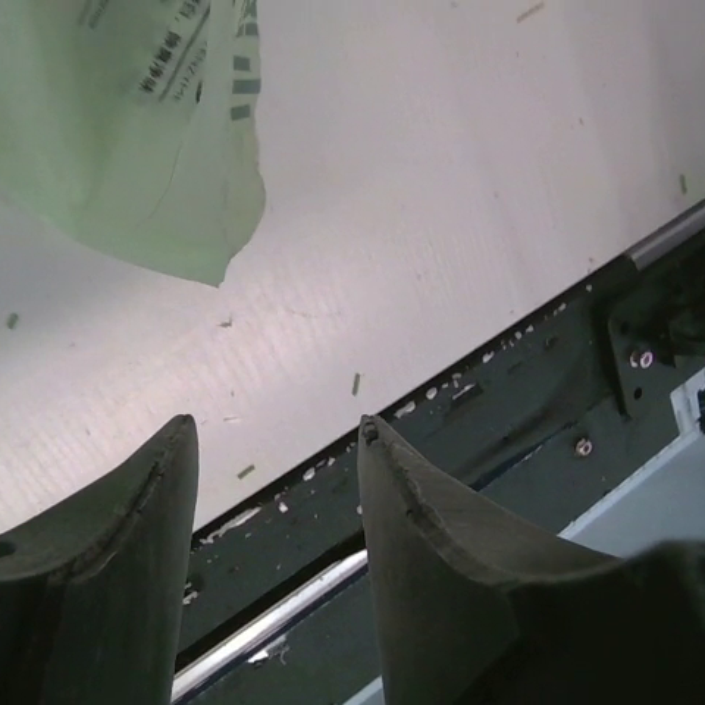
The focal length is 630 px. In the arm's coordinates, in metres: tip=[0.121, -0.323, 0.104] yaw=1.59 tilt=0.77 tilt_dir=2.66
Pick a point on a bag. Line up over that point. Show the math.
Bag: pixel (87, 96)
Spot straight below the gripper: (170, 352)
Gap right in the picture ≈ -0.024 m
Gap up in the picture ≈ 0.087 m
Picture right, in the arm's axes = (cos(yaw), sin(yaw)) = (cos(1.59), sin(1.59)) = (-0.019, 1.000)
Picture up, in the arm's axes = (-sin(yaw), cos(yaw)) = (-1.000, -0.019)
Move = gap right * picture right + gap up * picture up = -0.024 * (-0.019, 1.000) + 0.087 * (-1.000, -0.019) = (-0.087, -0.026) m
Target = tip + move = (0.121, -0.323) + (-0.087, -0.026) = (0.034, -0.349) m
Distance to move = sqrt((-0.087)^2 + (-0.026)^2) = 0.091 m
Lined up before moving (within 0.02 m)? 0.091 >= 0.02, so no
